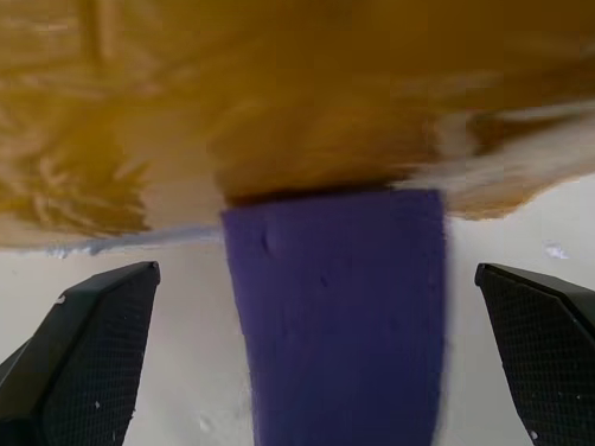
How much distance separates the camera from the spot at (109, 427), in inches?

2.8 in.

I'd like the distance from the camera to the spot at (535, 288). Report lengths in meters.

0.083 m.

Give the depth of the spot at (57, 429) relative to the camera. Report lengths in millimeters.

58 mm.

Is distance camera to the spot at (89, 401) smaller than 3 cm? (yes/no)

No.

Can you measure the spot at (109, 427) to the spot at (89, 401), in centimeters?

0.9 cm.

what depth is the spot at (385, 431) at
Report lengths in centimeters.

8.0 cm.

